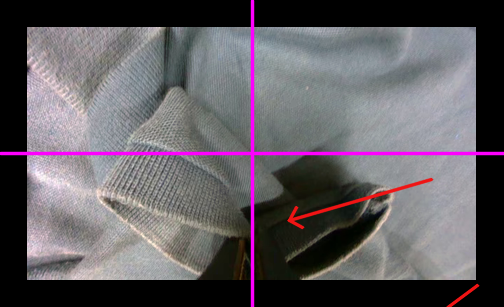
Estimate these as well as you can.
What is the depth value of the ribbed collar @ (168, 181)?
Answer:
The ribbed collar @ (168, 181) sits about 8.5 centimeters away.
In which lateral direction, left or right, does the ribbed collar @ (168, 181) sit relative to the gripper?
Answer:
Pretty sure it's left.
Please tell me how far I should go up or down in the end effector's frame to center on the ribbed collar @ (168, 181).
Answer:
Around 2.5 centimeters up, I think.
